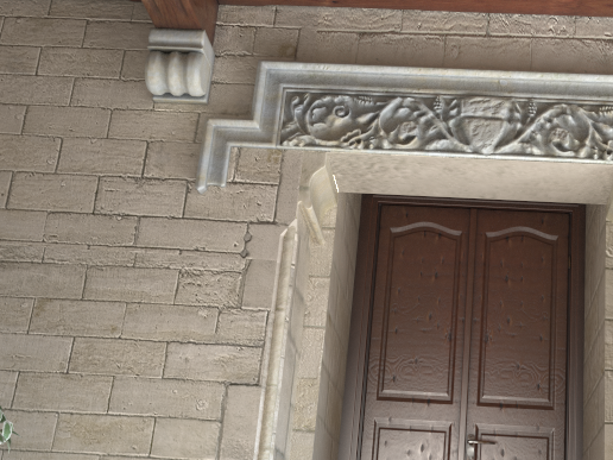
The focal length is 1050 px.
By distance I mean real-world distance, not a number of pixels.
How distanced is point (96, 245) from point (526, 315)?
6.67 ft

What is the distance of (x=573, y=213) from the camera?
4977 mm

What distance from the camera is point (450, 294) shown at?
4952mm

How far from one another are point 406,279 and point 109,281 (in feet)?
5.29

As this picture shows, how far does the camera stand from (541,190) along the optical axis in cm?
410

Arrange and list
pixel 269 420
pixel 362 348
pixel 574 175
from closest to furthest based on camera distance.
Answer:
pixel 269 420, pixel 574 175, pixel 362 348

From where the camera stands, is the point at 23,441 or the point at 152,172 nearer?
the point at 23,441

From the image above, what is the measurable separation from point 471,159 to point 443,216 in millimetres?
1209

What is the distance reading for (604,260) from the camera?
413cm

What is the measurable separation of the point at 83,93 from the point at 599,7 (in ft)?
6.63

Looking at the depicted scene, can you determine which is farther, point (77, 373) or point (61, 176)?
point (61, 176)

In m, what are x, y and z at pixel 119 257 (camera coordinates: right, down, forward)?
(-0.68, 0.10, 3.94)

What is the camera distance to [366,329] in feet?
16.1

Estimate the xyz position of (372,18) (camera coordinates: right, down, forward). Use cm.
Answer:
(26, -83, 415)

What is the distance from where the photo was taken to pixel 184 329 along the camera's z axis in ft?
12.5

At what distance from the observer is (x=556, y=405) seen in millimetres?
4690

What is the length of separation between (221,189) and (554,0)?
1.45 m

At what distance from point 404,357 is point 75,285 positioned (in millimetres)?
1644

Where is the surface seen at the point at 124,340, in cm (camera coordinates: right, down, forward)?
(-64, 39, 383)

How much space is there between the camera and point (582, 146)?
3807mm

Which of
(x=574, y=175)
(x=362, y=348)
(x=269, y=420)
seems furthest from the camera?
(x=362, y=348)

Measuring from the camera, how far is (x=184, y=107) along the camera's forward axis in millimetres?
4128

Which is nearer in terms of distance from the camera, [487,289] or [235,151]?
[235,151]
